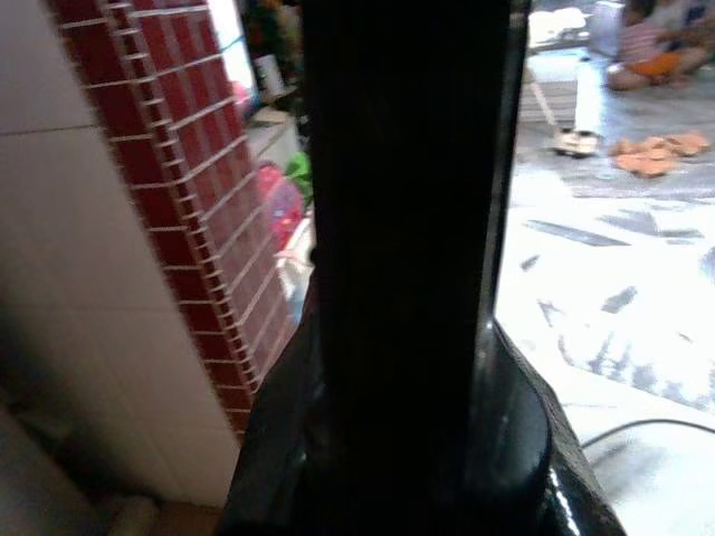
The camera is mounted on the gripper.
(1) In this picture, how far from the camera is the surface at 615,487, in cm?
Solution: 80.5 centimeters
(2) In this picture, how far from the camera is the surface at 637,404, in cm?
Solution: 92.7 centimeters
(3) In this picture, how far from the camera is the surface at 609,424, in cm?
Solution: 90.1 centimeters
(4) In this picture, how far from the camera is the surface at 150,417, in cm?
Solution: 74.6 centimeters
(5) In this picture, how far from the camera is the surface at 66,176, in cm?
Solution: 49.8 centimeters
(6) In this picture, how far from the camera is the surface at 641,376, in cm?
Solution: 97.8 centimeters
